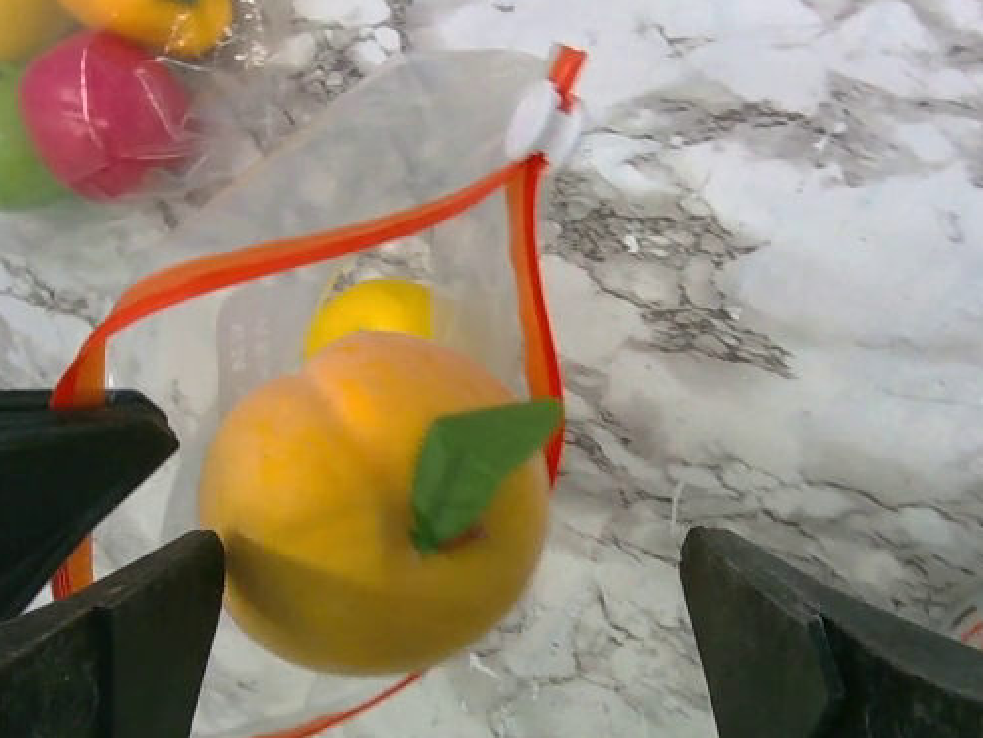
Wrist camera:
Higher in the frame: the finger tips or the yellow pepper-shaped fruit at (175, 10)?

the yellow pepper-shaped fruit at (175, 10)

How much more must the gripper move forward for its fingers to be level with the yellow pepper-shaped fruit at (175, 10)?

13.1 inches

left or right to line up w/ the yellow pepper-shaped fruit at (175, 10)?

left

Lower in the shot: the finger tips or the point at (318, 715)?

the point at (318, 715)

